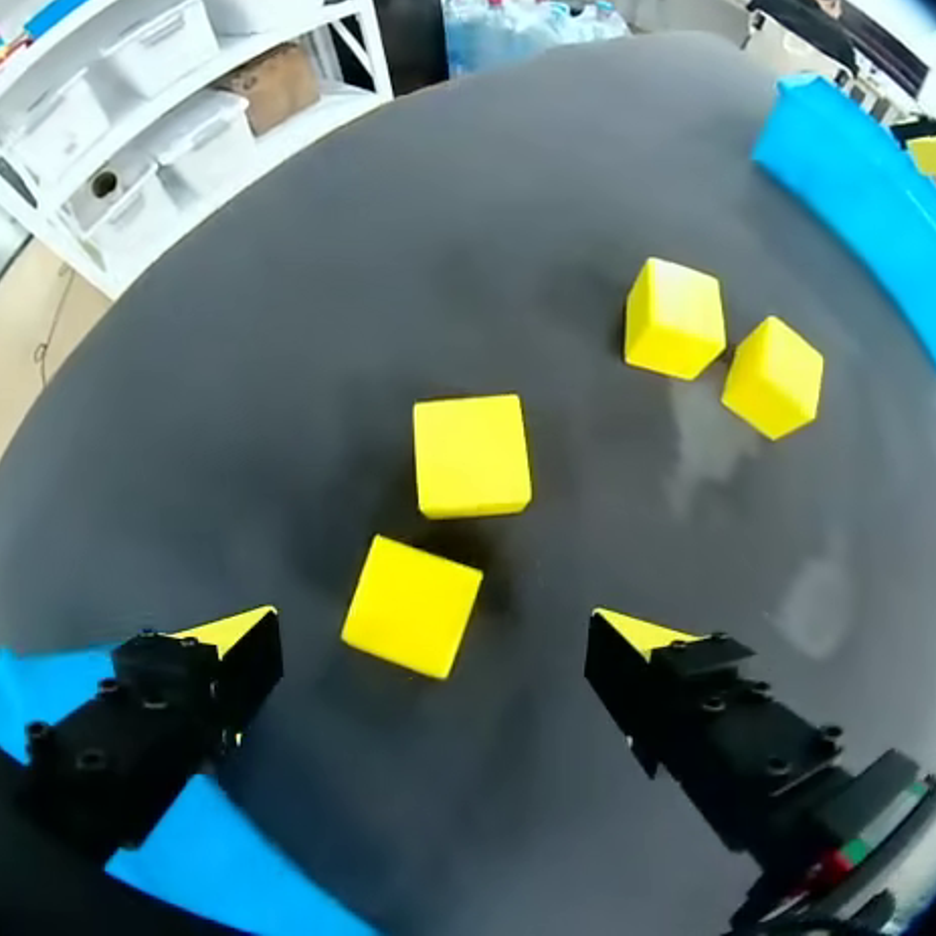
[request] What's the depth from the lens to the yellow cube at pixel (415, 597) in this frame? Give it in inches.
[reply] 4.2 inches
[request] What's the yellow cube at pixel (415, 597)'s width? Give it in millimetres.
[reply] 29 millimetres
